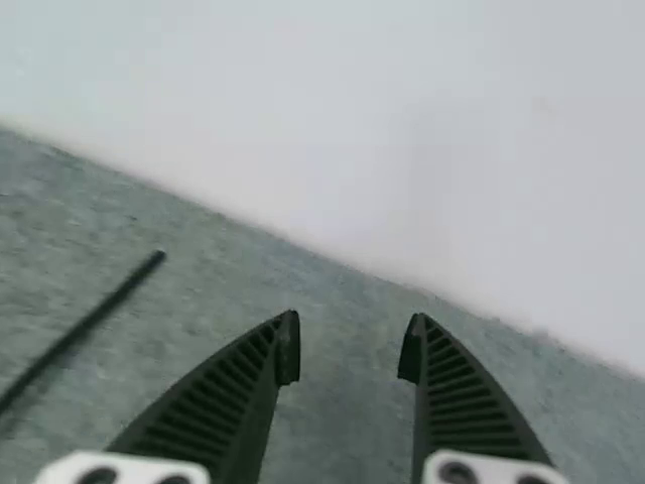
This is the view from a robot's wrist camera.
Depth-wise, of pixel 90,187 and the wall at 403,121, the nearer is the wall at 403,121.
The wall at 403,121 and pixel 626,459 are 23 centimeters apart.
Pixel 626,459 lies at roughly 26 centimeters from the camera.
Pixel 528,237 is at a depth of 24 centimeters.
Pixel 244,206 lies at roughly 26 centimeters from the camera.
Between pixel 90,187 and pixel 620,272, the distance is 29 centimeters.
